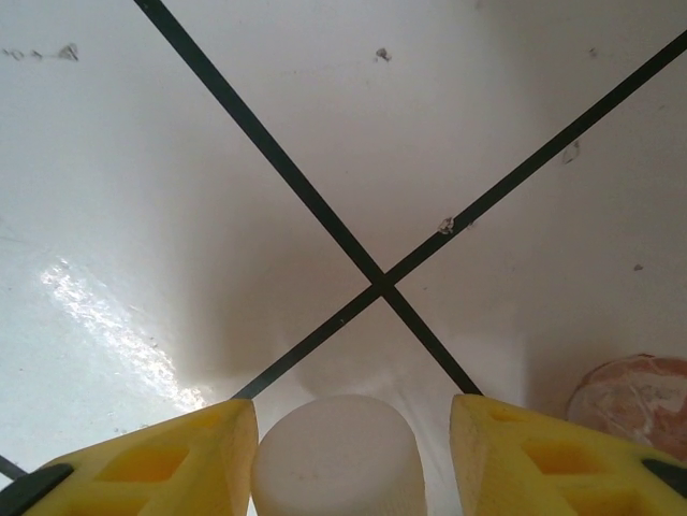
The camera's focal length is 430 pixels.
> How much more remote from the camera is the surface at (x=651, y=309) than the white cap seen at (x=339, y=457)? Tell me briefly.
The surface at (x=651, y=309) is farther by 4.5 cm.
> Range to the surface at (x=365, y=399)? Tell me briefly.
Depth: 8.8 cm.
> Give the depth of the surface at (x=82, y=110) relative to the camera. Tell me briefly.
The camera is 8.4 cm from the surface at (x=82, y=110).
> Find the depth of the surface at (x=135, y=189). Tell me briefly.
The depth is 9.0 cm.
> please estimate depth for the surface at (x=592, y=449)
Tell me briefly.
Maybe 6.6 cm.
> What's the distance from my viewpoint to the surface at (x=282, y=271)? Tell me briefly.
It's 10.0 cm away.
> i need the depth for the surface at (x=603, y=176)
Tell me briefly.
Somewhere near 10.6 cm.
